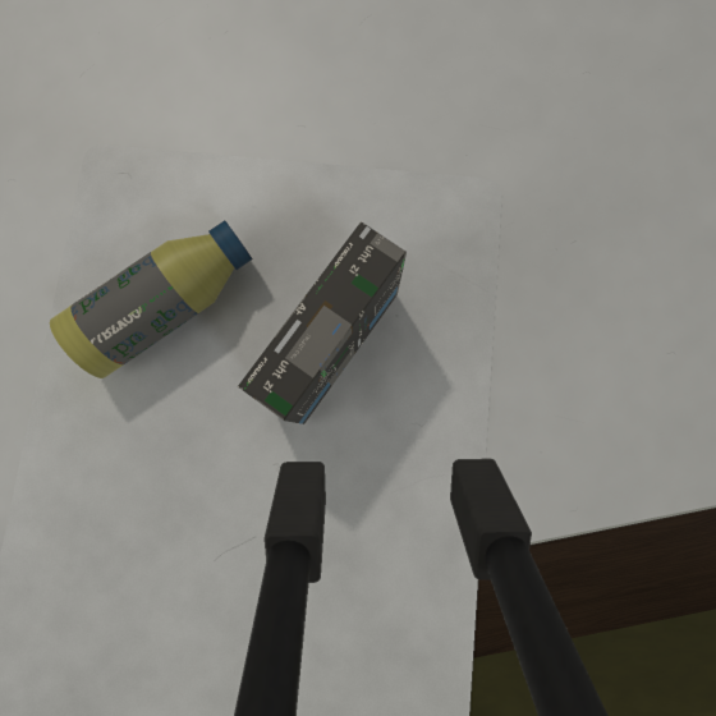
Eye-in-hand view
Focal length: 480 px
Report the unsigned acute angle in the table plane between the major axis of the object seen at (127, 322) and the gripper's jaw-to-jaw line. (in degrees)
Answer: ~35°
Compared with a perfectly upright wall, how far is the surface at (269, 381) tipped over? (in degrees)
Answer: ~90°
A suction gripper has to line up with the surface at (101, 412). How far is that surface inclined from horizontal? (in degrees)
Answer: ~0°
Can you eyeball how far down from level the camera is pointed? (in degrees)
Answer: ~81°
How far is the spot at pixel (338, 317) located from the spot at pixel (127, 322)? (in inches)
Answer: ~5 inches
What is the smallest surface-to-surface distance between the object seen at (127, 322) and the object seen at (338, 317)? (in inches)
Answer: ~2 inches
